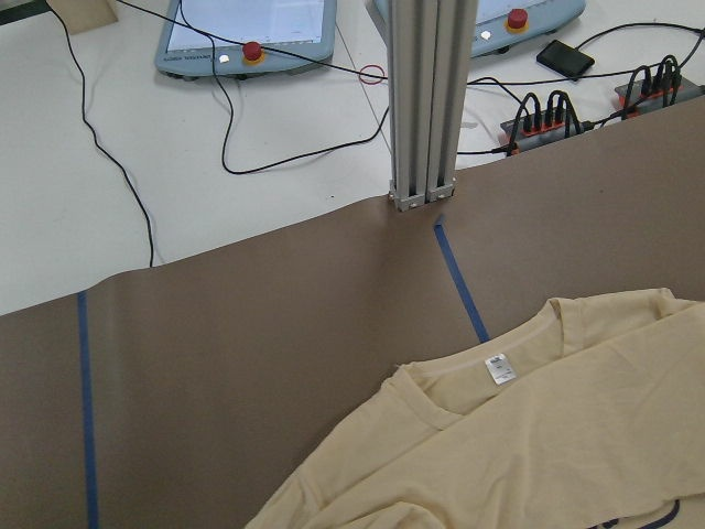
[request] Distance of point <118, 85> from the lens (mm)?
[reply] 859 mm.
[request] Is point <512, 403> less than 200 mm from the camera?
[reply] No.
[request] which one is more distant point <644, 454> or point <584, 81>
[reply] Point <584, 81>.
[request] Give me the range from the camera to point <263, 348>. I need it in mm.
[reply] 520 mm.
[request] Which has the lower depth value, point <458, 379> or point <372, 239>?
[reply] Point <458, 379>.
